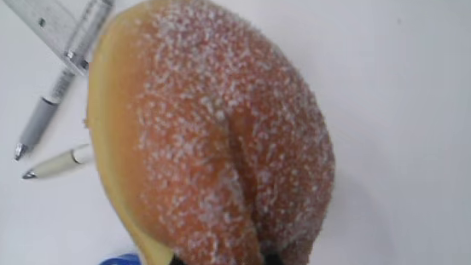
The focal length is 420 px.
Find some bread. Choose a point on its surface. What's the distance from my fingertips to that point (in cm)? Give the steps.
Where the fingertips would meet: at (222, 256), depth ≈ 12.1 cm
Bread: at (212, 144), depth ≈ 9.2 cm
Ahead = object depth - fingertip depth = 9.2 - 12.1 = -2.9 cm
Right of the fingertips ≈ -0.2 cm
Down from the fingertips ≈ -3.1 cm
Distance = sqrt(ahead^2 + right^2 + down^2) = sqrt((-2.9)^2 + (-0.2)^2 + (-3.1)^2) = 4.2 cm
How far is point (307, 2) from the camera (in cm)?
24.4
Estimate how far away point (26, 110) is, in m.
0.328
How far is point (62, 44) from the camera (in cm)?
30.6
